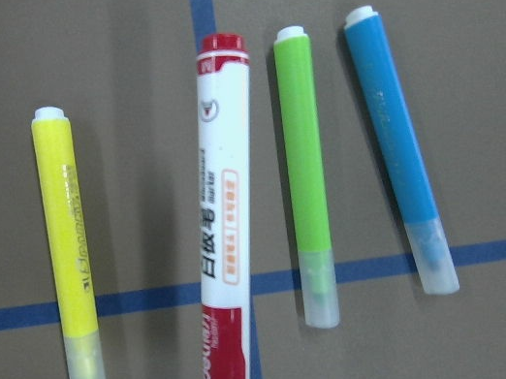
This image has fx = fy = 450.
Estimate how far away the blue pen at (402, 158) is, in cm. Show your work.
True size: about 13.1 cm
Edges: (357, 8), (443, 293)
Size in pixels = sqrt((443 - 357)^2 + (293 - 8)^2) = 298 px
Depth = focal length * true size / size in pixels = 450 * 13.1 / 298 = 19.8 cm
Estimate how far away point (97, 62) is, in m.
0.196
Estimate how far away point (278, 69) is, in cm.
19.4
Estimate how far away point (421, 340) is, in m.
0.218
